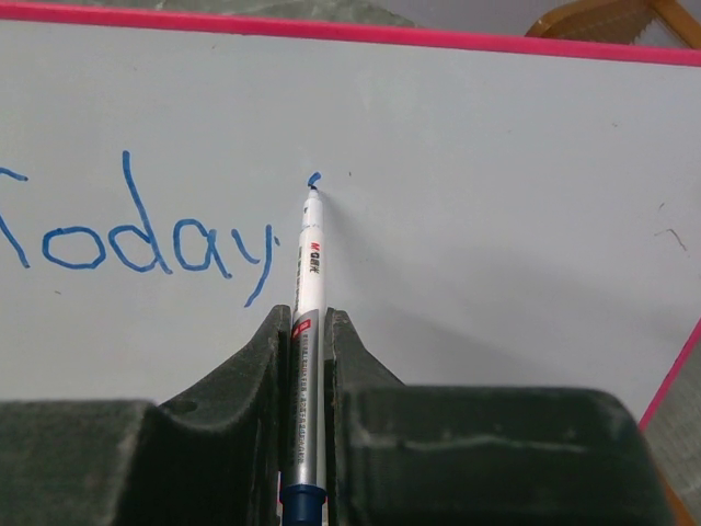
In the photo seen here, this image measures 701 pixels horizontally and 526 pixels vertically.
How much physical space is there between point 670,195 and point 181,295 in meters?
0.246

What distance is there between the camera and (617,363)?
0.956ft

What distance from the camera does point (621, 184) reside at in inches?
9.00

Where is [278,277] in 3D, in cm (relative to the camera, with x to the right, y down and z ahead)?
(-3.6, 0.7, 23.6)

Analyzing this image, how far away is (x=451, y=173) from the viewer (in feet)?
0.713

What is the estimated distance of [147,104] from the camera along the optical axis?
18.9cm

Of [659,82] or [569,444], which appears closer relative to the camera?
[569,444]

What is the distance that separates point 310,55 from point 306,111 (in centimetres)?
2.2

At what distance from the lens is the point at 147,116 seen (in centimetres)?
19.2

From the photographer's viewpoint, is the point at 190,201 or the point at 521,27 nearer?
the point at 190,201

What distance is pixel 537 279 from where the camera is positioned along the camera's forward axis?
0.253 metres

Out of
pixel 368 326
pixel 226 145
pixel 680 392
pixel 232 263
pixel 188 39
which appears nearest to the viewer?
pixel 188 39

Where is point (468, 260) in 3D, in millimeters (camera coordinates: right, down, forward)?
(59, -1, 242)

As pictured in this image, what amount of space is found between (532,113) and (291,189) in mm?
110

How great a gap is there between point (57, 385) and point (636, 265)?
320 mm

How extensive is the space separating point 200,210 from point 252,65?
0.224 feet

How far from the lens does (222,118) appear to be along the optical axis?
0.195 m

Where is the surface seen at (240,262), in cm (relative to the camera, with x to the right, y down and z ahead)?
(-5.4, 0.0, 22.9)

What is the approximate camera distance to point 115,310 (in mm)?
237

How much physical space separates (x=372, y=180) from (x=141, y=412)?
7.40 inches

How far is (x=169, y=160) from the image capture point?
0.662 ft

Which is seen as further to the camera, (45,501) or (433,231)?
(433,231)

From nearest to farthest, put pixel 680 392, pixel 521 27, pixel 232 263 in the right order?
pixel 232 263
pixel 680 392
pixel 521 27
